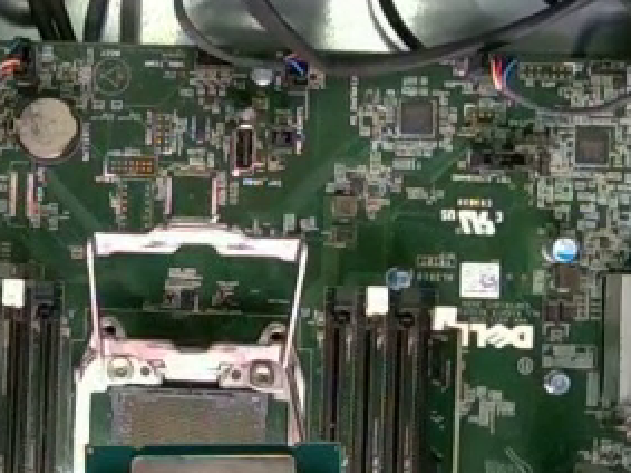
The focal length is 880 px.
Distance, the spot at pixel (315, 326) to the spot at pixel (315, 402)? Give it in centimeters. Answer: 2.5 cm.
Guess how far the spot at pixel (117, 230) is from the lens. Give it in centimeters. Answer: 28.9 cm.
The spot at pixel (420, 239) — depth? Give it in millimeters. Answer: 303 mm.
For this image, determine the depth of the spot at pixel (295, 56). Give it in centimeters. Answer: 27.9 cm.
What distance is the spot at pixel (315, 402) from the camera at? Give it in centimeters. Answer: 29.5 cm.
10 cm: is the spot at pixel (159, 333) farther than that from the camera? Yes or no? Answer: Yes.
